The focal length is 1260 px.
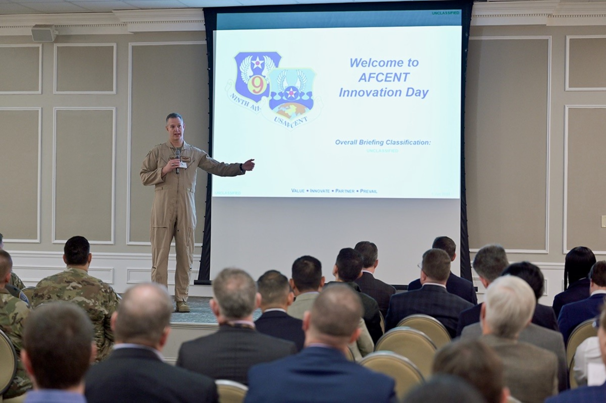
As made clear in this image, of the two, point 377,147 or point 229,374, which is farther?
point 377,147

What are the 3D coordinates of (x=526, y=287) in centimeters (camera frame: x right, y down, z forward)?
(77, 30, 433)

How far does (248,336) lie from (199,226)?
985cm

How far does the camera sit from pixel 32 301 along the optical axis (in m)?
6.88

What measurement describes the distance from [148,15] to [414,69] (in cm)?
320

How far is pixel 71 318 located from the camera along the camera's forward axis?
308cm

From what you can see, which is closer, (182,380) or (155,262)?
(182,380)

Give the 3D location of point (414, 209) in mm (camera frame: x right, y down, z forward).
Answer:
(1185, 85, 13359)

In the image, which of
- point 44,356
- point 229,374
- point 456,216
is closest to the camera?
point 44,356

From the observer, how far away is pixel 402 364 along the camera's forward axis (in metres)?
4.29

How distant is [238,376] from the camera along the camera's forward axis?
4.29m

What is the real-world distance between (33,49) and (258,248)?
12.2 ft

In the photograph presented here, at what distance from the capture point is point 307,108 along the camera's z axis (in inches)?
530

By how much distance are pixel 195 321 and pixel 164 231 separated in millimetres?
1185

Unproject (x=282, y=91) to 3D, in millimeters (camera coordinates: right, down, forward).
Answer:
(-223, -1178, 13547)

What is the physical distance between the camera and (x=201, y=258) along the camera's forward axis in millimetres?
13945

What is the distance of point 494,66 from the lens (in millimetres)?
13320

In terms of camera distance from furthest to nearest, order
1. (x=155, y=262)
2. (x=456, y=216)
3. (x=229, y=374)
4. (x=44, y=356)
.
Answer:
1. (x=456, y=216)
2. (x=155, y=262)
3. (x=229, y=374)
4. (x=44, y=356)

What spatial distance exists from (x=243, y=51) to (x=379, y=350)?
338 inches

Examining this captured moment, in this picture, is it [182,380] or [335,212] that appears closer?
[182,380]

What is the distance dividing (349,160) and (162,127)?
7.91ft

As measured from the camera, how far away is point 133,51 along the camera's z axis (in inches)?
571

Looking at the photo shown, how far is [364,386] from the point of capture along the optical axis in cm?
318
